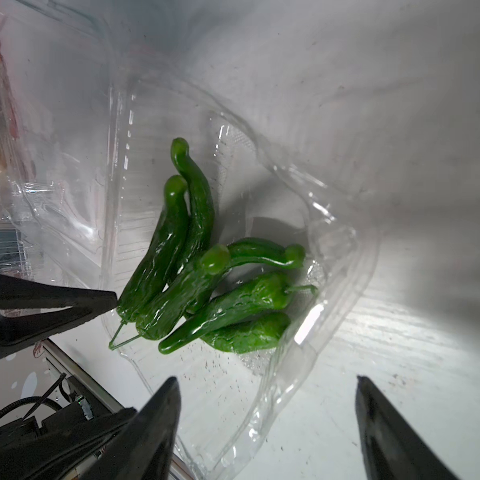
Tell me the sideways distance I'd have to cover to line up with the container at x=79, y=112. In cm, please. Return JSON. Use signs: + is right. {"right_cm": -19.0}
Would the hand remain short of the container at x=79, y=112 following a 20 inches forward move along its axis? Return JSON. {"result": false}
